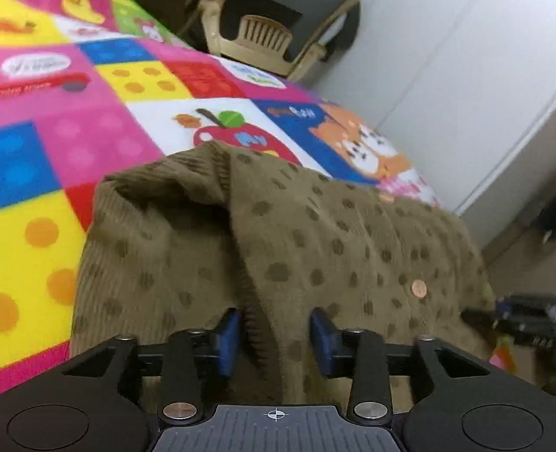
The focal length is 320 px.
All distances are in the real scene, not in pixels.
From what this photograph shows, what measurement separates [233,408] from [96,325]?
84 millimetres

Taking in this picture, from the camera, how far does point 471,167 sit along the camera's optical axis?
0.715 metres

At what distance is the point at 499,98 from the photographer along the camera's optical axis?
0.633m

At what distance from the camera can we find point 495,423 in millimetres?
46

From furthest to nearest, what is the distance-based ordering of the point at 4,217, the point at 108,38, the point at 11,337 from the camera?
the point at 108,38
the point at 4,217
the point at 11,337

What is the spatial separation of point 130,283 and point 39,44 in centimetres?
38.9

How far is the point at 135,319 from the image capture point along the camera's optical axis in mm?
124

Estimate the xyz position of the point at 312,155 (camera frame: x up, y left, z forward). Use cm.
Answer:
(8.7, -4.3, 39.6)

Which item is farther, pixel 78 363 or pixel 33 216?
pixel 33 216

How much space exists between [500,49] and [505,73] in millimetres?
78

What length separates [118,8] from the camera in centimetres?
58.2

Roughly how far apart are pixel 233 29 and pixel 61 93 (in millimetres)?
852

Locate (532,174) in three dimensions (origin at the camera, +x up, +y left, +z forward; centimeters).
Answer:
(16.4, -76.3, 74.2)

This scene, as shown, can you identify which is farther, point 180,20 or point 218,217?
point 180,20

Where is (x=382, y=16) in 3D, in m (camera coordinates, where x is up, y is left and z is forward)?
(0.740, -0.367, 0.926)

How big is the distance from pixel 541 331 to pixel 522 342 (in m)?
0.025

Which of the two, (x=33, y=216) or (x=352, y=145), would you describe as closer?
(x=33, y=216)

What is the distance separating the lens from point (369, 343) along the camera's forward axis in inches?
3.53

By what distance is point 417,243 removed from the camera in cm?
26.0

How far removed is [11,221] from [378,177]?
0.439 metres

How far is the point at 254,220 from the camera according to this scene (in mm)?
166

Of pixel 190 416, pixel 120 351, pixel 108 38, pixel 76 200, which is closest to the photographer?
pixel 190 416

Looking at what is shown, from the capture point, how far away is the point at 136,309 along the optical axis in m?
0.128
